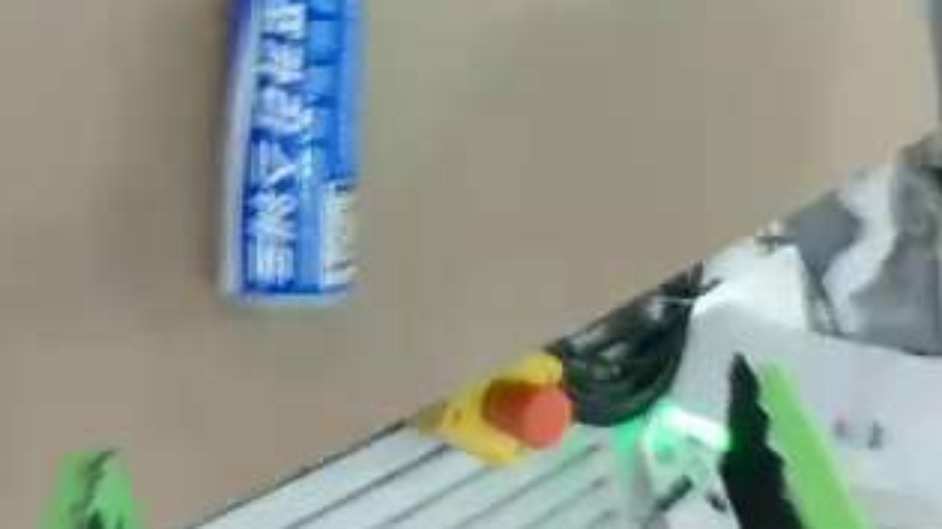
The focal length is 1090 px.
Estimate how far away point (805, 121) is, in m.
0.668
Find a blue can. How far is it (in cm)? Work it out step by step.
Position in the image: (288, 222)
Edge pixels: (224, 131), (356, 134)
Size in pixels = √((356 − 224)² + (134 − 131)²) = 132 px
Physical size ≈ 5.2 cm
Depth = focal length × physical size ÷ size in pixels = 1090 × 5.2 ÷ 132 = 42.9 cm
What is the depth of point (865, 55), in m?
0.707
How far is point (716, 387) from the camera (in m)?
0.740
